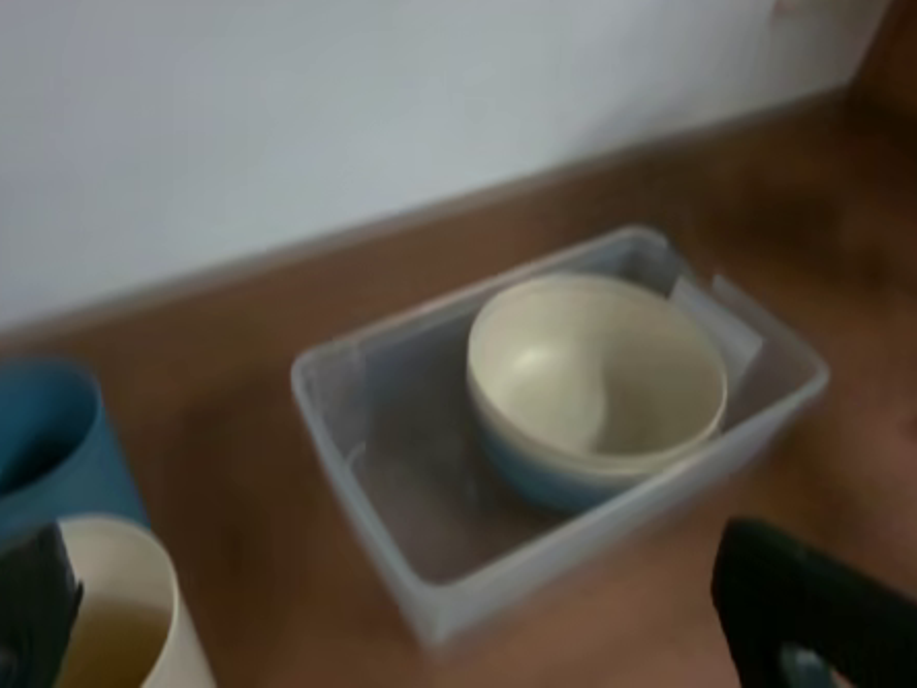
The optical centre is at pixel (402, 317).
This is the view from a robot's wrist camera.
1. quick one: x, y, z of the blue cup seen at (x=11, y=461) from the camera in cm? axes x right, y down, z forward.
[-21.4, 7.9, 36.5]
